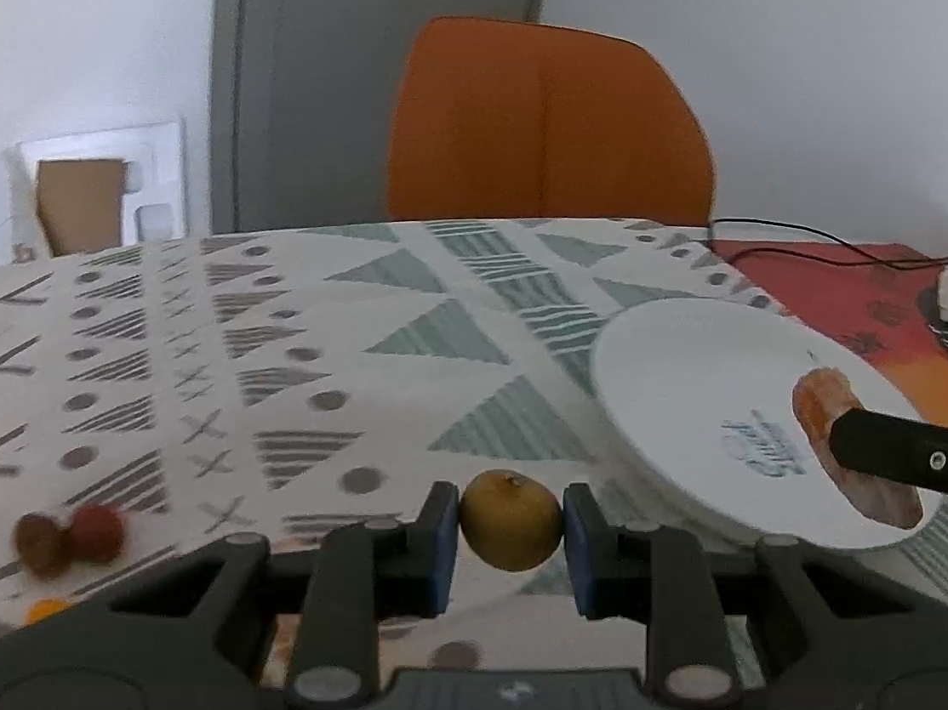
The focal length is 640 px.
<question>How wide should I open the fingers to get around the small yellow-brown round fruit at [509, 515] (mm)? A rough figure will do. Just the number.</question>
<answer>23</answer>
<question>Identify the one closer to the camera: the red fruit at [97, 526] or the white plate at [693, 381].</question>
<answer>red fruit</answer>
<question>Checking: how far is the white plate at [693, 381] from the red fruit at [97, 526] (mm)? A rough figure will do. Just the number.</question>
<answer>310</answer>
<question>So how far away from us is the small yellow-brown round fruit at [509, 515] in this picture (mm)? A rough figure will do. Just the number.</question>
<answer>131</answer>
